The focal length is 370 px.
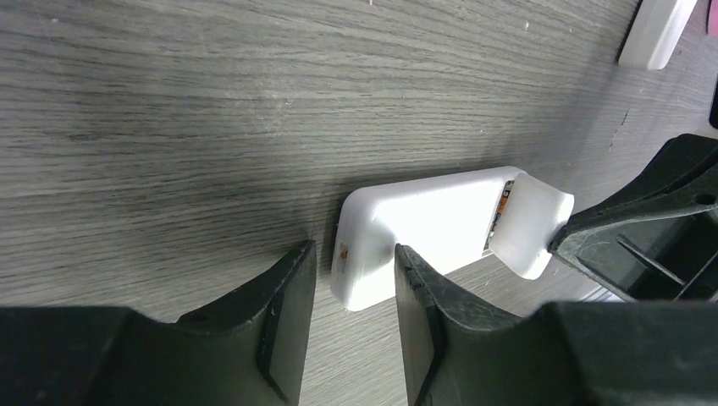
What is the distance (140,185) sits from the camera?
101 mm

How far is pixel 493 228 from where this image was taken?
8.33 inches

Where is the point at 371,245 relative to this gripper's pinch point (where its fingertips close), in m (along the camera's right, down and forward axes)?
(0.008, -0.002, -0.003)

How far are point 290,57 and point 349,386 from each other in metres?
0.198

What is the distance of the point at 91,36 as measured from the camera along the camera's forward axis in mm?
81

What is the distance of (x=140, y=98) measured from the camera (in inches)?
3.62

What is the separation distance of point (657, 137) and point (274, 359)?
50.1 cm

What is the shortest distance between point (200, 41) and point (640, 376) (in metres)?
0.107

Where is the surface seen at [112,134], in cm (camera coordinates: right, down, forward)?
(-6.3, -1.7, 9.2)

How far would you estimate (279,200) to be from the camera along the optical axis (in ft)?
0.434

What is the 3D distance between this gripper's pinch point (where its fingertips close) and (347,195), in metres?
0.022

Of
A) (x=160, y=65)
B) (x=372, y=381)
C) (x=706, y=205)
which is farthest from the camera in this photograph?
(x=372, y=381)

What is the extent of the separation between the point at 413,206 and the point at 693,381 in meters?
0.125

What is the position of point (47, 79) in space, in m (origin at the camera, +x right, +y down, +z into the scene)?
(-0.069, -0.027, 0.080)

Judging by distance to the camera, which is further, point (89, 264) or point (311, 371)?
point (311, 371)

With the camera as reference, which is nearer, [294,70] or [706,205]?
[294,70]

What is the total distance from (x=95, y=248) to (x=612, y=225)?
21.2 centimetres

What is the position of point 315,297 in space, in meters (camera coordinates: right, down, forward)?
(-0.020, 0.043, 0.169)

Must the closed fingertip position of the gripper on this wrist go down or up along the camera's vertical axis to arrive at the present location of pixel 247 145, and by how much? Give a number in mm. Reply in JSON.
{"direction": "up", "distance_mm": 37}

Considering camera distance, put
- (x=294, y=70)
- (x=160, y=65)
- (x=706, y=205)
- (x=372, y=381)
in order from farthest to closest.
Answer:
1. (x=372, y=381)
2. (x=706, y=205)
3. (x=294, y=70)
4. (x=160, y=65)

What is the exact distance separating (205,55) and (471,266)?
0.217m

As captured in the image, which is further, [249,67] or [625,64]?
[625,64]

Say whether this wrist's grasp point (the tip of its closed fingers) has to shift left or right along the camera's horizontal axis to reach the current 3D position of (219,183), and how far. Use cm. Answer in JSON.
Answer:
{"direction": "left", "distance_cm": 4.1}

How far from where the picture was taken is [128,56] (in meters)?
0.087

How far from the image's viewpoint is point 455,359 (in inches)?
2.24

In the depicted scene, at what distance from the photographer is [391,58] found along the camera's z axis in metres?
0.135

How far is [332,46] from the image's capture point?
11.8 cm
